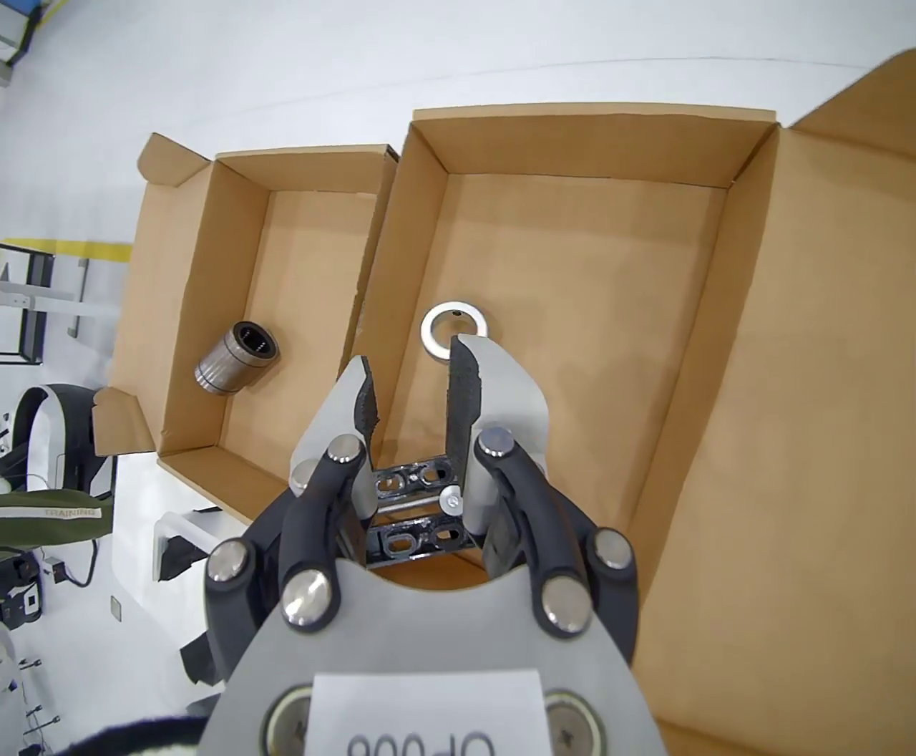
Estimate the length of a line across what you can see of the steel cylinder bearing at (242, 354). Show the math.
Actual size ≈ 8.4 cm
Edges: (206, 391), (267, 331)
Apparent size = sqrt((267 - 206)^2 + (391 - 331)^2) = 86 px
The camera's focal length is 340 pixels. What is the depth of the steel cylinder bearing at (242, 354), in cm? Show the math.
Depth = focal length * actual size / apparent size = 340 * 8.4 / 86 = 33.2 cm
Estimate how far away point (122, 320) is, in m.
0.481
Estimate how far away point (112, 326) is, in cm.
166.3
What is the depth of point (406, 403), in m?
0.297
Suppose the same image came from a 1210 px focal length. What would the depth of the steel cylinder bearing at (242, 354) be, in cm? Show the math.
Depth = focal length * actual size / apparent size = 1210 * 8.4 / 86 = 118.2 cm
